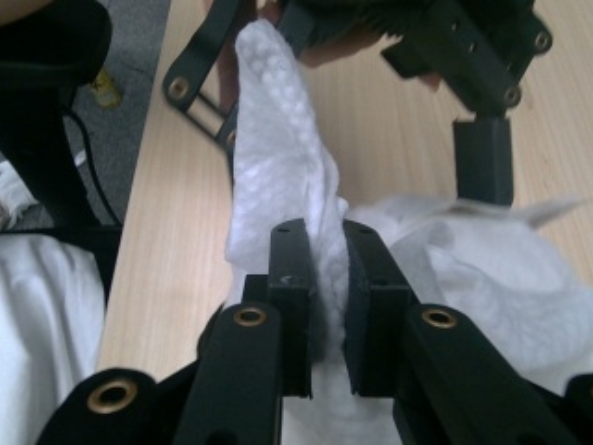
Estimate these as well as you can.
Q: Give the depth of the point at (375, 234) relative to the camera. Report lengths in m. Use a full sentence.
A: Looking through the camera, the point at (375, 234) is about 0.096 metres away.
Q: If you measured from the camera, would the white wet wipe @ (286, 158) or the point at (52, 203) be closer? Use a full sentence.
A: In the depth comparison of the white wet wipe @ (286, 158) and the point at (52, 203), the closer one is the white wet wipe @ (286, 158).
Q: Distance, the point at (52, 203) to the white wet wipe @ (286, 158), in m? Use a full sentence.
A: The distance from the point at (52, 203) to the white wet wipe @ (286, 158) is 0.434 metres.
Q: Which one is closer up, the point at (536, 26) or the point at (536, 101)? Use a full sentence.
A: Of the point at (536, 26) and the point at (536, 101), nearest the camera position is the point at (536, 26).
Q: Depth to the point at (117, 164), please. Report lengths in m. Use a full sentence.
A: The camera sees the point at (117, 164) at a depth of 1.069 metres.
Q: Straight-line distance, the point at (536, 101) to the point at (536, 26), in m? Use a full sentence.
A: Taking depth into account, the point at (536, 101) and the point at (536, 26) are 0.188 metres apart.
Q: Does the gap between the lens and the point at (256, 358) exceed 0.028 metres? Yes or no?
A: yes
